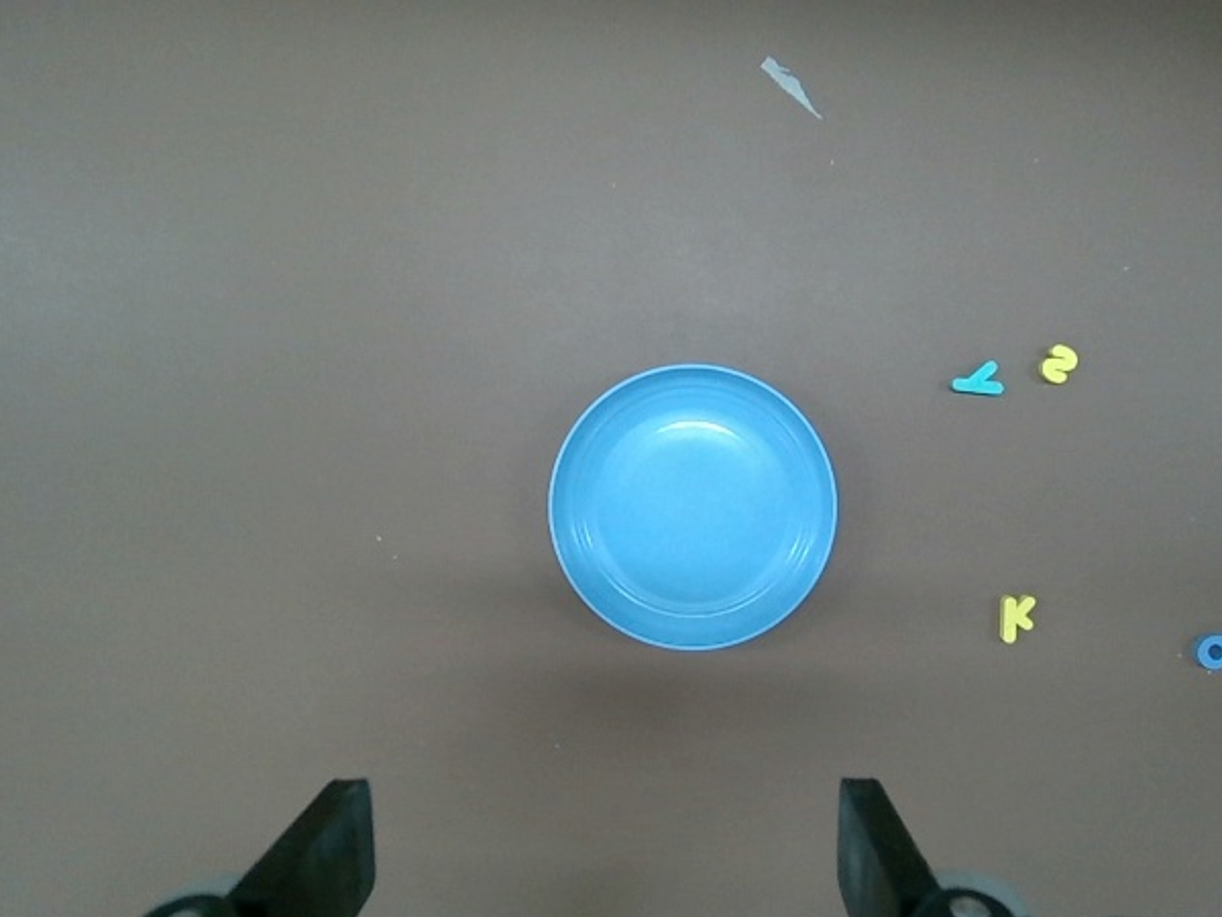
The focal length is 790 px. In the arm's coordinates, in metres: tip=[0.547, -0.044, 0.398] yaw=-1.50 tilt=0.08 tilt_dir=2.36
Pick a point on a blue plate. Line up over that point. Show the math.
Blue plate: pixel (695, 490)
Where the gripper would land: (676, 508)
Error right in the image ≈ 0.014 m
Error up in the image ≈ 0.012 m
Image right, in the arm's axes = (cos(yaw), sin(yaw)) = (cos(-1.50), sin(-1.50)) = (0.071, -0.997)
Image up, in the arm's axes = (-sin(yaw), cos(yaw)) = (0.997, 0.071)
Move = error right × image right + error up × image up = 0.014 × (0.071, -0.997) + 0.012 × (0.997, 0.071) = (0.013, -0.013) m
Target = tip + move = (0.547, -0.044) + (0.013, -0.013) = (0.560, -0.057) m
Distance to move = √(0.013² + (-0.013)²) = 0.018 m
Lined up before moving (within 0.02 m)? 0.018 < 0.02, so yes
